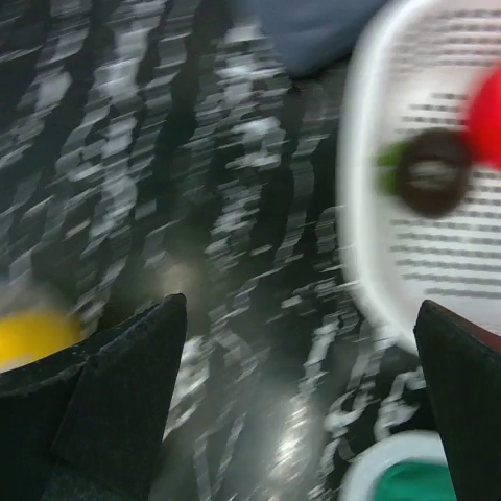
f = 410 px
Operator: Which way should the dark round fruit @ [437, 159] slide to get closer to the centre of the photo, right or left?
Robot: left
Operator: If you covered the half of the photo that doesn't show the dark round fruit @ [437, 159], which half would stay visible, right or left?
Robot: right
